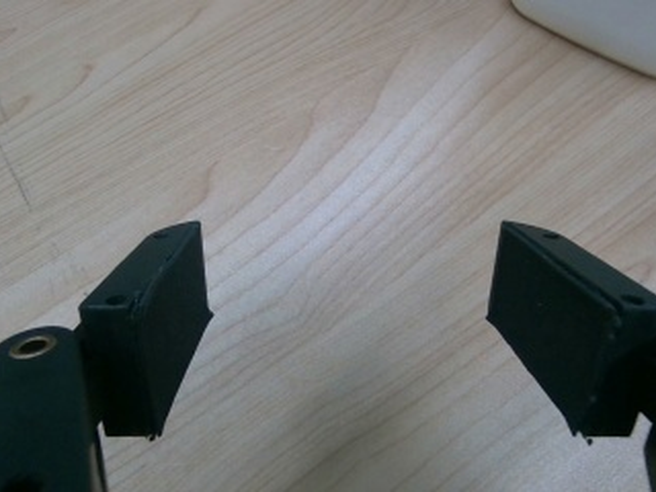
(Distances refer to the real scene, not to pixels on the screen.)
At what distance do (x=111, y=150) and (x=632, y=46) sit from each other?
22.2 cm

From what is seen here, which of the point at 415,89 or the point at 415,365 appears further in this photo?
the point at 415,89

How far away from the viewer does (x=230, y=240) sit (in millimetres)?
165

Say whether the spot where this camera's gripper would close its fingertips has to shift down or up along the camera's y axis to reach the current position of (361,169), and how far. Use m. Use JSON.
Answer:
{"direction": "up", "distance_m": 0.038}

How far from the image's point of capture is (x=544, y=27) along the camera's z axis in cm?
20.9

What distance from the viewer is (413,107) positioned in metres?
0.191

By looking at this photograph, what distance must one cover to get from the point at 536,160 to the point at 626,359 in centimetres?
11.9

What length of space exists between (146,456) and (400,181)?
12.9 cm

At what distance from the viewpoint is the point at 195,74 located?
207 mm

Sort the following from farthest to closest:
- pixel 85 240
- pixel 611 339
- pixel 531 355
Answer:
1. pixel 85 240
2. pixel 531 355
3. pixel 611 339

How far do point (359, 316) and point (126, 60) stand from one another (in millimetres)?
172

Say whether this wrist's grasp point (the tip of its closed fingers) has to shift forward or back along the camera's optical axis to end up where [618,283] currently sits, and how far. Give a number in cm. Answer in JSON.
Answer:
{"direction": "back", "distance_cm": 3.6}

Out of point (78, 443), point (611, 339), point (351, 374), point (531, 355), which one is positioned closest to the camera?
point (78, 443)

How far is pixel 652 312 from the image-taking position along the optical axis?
0.071m

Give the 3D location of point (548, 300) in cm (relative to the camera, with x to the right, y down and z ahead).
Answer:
(4.2, 1.1, 8.7)

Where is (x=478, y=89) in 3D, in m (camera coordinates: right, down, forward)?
(0.065, -0.068, 0.194)

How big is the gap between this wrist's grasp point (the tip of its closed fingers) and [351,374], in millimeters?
43

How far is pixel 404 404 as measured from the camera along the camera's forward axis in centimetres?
13.7

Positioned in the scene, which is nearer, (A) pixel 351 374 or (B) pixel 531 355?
(B) pixel 531 355

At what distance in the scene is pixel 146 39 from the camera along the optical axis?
221 millimetres

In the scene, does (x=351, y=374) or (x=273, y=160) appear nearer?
(x=351, y=374)

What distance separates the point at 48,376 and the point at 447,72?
19.2cm

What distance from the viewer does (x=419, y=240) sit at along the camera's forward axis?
0.162m

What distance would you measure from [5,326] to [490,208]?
0.595 ft

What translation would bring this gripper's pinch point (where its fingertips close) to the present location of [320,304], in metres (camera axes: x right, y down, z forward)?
(-0.008, 0.012, 0.039)

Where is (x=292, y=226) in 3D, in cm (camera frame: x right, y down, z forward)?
(-1.4, -0.7, 16.7)

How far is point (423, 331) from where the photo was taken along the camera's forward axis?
147 millimetres
